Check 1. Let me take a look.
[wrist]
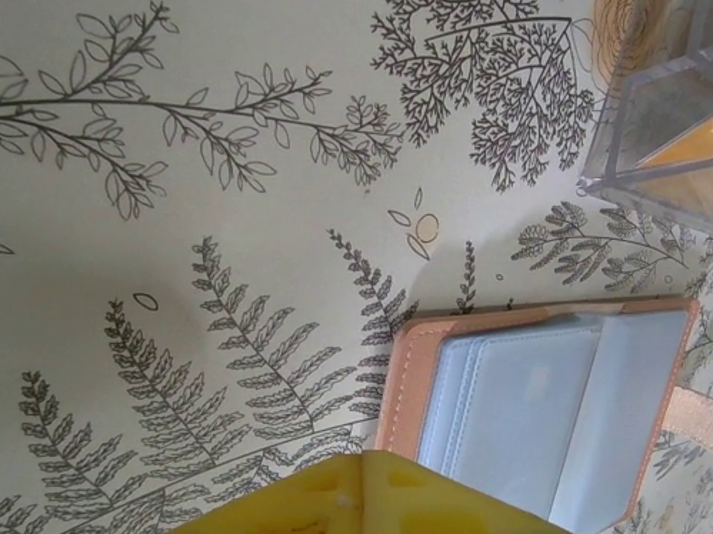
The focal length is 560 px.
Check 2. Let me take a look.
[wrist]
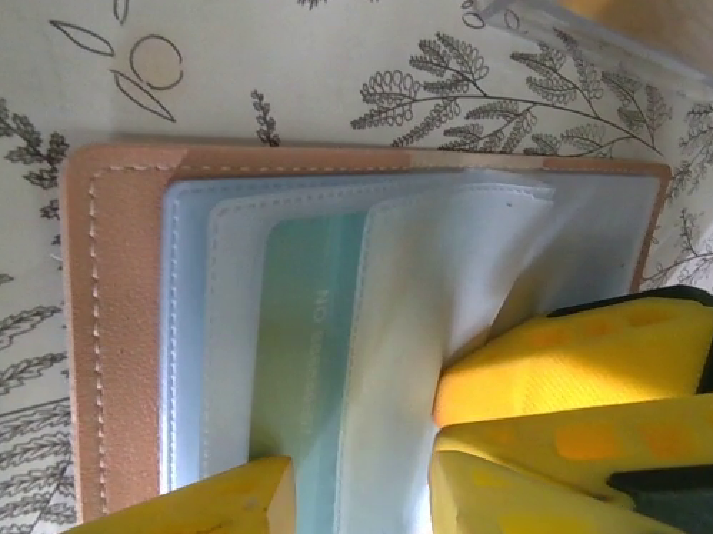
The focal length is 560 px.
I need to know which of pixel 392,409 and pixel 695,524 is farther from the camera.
Pixel 392,409.
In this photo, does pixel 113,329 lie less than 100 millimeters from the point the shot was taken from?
Yes.
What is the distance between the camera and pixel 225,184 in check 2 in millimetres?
86 millimeters.
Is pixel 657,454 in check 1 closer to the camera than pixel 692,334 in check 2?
No.
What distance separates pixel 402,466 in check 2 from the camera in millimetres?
131 millimeters.
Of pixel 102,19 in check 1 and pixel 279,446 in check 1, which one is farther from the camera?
Pixel 279,446 in check 1.
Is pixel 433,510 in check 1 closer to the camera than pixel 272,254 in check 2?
Yes.
